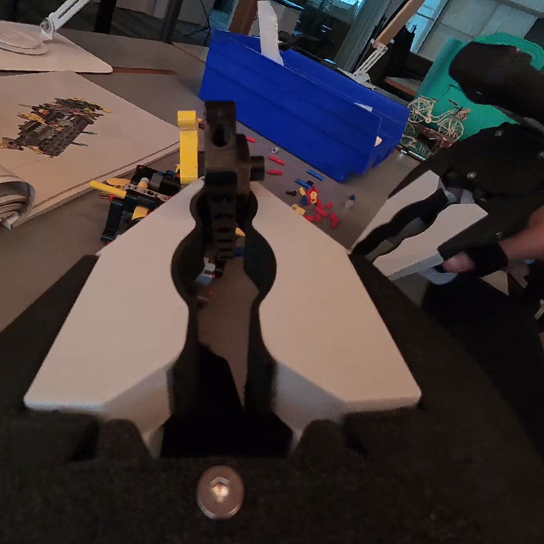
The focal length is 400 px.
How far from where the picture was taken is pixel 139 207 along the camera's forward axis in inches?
9.87

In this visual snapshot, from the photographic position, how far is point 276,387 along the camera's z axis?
0.076 metres

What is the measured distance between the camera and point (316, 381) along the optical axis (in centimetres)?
7.1

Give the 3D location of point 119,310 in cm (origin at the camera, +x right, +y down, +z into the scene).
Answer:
(-3.1, 0.7, 7.9)

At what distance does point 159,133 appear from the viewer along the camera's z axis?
0.423 m

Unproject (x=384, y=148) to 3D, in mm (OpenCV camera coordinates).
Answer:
(160, -187, 585)

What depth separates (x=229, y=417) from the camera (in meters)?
0.211

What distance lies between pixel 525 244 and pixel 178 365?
1.058 feet

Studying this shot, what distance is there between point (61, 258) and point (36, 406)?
19.9cm

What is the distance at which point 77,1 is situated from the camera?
45.5 centimetres

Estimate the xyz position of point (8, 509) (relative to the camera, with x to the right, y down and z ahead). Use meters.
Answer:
(-0.032, 0.028, 0.049)

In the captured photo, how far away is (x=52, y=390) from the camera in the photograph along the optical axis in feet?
0.213

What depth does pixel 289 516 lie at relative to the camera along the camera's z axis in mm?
53

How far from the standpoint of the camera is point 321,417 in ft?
0.234
